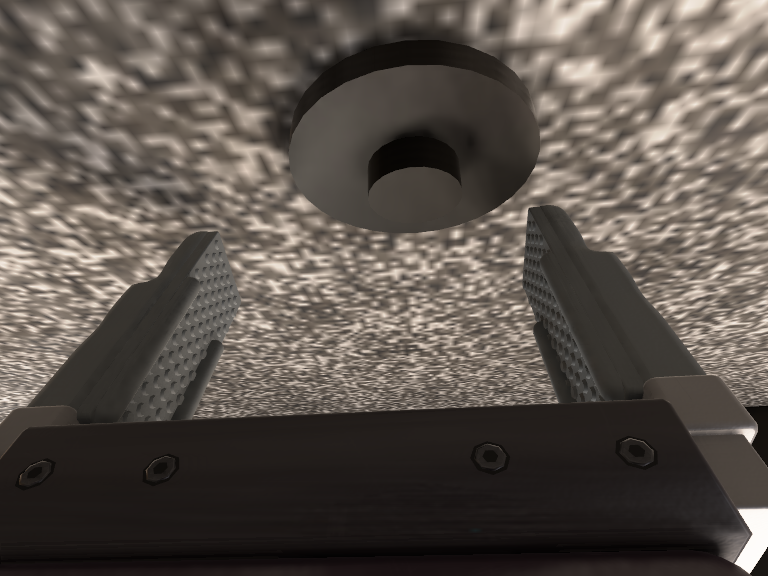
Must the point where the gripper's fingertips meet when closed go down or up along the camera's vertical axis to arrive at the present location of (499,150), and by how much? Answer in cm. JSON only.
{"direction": "up", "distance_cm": 2.8}

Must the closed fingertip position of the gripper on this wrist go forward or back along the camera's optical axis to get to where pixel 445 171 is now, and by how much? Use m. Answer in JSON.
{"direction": "back", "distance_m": 0.032}

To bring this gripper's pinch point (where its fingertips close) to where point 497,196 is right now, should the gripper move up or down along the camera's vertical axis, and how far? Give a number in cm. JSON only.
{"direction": "up", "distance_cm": 1.9}

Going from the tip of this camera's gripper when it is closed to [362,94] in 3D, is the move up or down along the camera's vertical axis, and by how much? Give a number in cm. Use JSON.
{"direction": "up", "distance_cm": 3.5}

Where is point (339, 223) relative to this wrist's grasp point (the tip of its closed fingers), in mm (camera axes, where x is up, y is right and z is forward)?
(14, -13, 22)

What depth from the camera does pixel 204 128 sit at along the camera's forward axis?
0.130 metres

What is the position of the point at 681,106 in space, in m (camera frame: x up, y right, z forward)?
(0.049, 0.080, 0.127)

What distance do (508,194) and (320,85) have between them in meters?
0.067

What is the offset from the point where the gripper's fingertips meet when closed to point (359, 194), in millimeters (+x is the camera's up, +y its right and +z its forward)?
(19, -4, -7)

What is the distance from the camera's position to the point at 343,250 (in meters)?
0.193

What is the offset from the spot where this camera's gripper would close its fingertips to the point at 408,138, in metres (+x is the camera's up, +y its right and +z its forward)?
(0.029, 0.009, -0.030)

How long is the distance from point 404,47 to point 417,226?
66mm

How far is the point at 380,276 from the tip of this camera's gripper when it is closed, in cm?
6.3

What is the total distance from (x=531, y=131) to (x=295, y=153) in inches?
2.47

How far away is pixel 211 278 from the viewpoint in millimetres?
142

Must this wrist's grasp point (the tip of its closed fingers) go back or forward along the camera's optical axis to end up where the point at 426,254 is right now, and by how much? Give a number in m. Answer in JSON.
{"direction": "forward", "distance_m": 0.045}

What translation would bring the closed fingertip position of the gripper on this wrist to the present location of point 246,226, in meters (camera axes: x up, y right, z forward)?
(0.013, -0.048, 0.022)

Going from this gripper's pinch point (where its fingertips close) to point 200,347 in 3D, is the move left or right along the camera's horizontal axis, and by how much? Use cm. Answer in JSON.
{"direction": "left", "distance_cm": 4.7}

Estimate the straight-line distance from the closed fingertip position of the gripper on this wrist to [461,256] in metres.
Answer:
0.059

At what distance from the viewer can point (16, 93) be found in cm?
11.8
